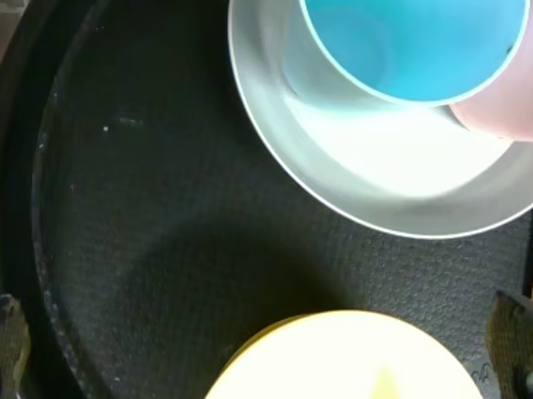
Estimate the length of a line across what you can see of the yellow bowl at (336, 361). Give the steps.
Physical size ≈ 8.7 cm
Edge pixels: (229, 361), (457, 361)
Apparent size = 457 - 229 = 228 px
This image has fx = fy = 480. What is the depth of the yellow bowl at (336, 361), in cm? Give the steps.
Distance = focal length · physical size / apparent size = 480 · 8.7 / 228 = 18.3 cm
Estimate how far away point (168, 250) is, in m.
0.215
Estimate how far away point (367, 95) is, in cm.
14.7
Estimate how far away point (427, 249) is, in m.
0.233
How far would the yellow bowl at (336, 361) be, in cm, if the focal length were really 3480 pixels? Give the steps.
Distance = focal length · physical size / apparent size = 3480 · 8.7 / 228 = 132.8 cm
